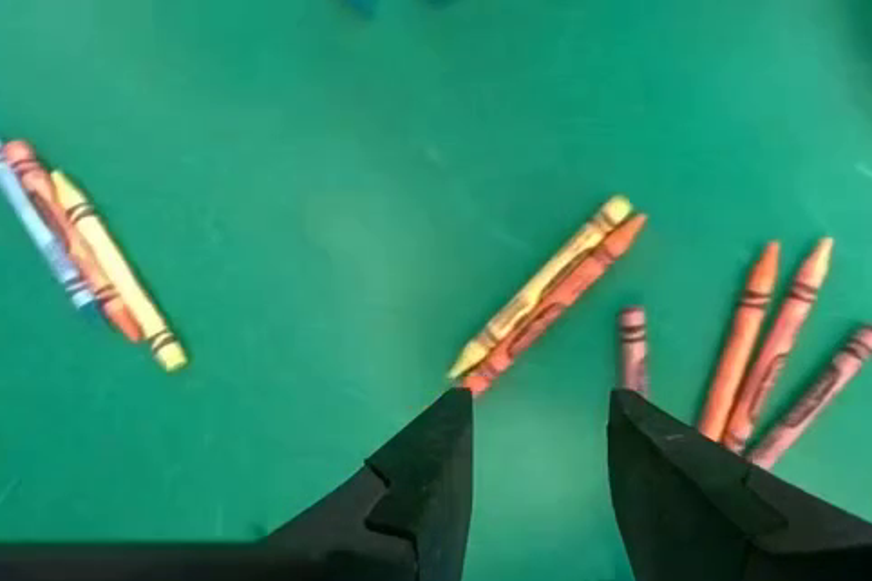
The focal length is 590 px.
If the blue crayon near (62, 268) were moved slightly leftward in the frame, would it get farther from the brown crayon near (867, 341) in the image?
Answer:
yes
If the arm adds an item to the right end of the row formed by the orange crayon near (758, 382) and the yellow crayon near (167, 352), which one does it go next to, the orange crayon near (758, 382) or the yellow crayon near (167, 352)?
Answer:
the orange crayon
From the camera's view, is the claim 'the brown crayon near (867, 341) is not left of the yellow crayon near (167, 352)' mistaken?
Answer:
no
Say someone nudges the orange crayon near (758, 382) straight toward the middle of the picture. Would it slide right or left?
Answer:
left
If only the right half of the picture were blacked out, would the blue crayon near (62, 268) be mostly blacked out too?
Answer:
no
